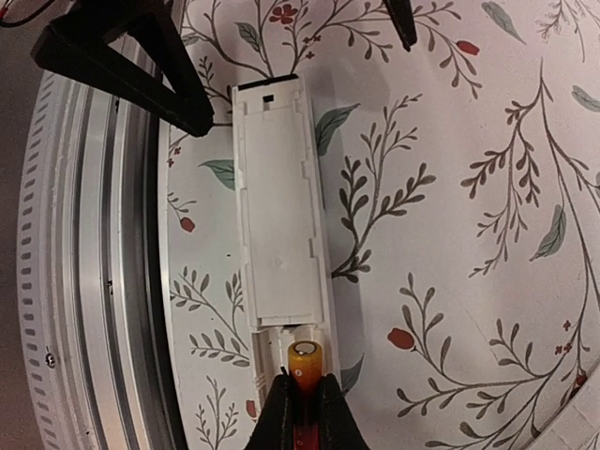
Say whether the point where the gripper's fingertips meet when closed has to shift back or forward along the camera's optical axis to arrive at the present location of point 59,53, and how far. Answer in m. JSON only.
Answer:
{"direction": "back", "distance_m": 0.017}

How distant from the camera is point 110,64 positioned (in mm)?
89

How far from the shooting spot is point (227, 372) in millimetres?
126

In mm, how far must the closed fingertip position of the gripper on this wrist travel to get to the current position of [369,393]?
34

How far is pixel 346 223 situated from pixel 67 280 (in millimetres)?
166

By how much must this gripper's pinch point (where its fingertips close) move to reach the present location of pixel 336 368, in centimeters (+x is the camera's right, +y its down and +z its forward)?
(1.1, 0.1, 1.4)

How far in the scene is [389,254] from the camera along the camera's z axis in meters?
0.12

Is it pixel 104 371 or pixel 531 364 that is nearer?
pixel 531 364

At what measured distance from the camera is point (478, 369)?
0.10m

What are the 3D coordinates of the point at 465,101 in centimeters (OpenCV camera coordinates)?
(7.0, -5.2, 11.8)

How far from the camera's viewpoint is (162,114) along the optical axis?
0.11m

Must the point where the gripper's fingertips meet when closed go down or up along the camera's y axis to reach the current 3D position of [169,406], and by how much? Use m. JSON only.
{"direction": "down", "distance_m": 0.045}

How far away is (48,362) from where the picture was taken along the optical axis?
148mm

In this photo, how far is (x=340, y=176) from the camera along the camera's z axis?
4.98 inches

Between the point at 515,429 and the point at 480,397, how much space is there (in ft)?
0.08

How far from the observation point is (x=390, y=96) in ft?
0.41

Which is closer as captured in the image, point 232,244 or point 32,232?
point 232,244

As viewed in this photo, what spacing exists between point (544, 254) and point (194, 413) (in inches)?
6.60

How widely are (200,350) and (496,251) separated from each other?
0.428ft

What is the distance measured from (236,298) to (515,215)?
4.67 inches

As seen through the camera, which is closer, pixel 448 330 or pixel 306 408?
pixel 306 408

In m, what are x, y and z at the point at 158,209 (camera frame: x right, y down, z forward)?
(-0.073, -0.007, 0.153)

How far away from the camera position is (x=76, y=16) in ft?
0.25

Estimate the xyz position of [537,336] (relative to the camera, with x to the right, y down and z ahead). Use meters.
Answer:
(0.094, 0.045, 0.097)

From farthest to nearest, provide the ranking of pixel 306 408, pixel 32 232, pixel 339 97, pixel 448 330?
pixel 32 232
pixel 339 97
pixel 448 330
pixel 306 408

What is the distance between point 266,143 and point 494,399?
13.3cm

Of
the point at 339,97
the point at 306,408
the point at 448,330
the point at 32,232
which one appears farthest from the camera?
the point at 32,232
